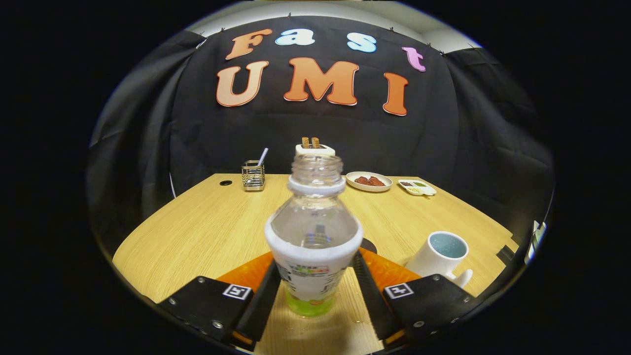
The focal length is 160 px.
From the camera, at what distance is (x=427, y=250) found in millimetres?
176

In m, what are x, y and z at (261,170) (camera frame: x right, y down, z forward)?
(-0.201, -0.052, 0.534)

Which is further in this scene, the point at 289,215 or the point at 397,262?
the point at 397,262

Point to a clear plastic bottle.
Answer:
[313, 236]

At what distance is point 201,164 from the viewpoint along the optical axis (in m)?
0.724

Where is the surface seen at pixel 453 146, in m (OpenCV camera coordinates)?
(1.003, -0.321, 0.868)

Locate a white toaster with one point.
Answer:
(315, 148)

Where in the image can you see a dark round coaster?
(368,245)

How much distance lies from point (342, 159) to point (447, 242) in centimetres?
65.6

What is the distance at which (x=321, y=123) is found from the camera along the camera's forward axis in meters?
0.712

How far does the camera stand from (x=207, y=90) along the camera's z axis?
1.853 feet

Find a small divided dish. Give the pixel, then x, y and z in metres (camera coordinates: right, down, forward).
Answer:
(417, 187), at (0.429, 0.018, 0.618)

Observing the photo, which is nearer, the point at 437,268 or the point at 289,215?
the point at 289,215

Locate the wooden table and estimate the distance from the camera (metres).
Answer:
[197,222], 0.321 metres

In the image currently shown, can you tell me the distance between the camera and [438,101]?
0.741 m

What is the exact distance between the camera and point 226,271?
203 millimetres

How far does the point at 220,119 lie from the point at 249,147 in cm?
24.5

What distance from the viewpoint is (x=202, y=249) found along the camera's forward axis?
0.239m

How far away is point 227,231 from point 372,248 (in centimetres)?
31.7

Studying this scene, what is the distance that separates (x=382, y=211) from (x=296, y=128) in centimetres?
55.6

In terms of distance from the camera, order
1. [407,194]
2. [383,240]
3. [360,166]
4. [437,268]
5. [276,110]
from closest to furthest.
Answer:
[437,268] < [383,240] < [407,194] < [276,110] < [360,166]

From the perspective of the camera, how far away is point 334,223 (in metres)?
0.097

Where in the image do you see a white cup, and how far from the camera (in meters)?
[440,256], 0.153 meters
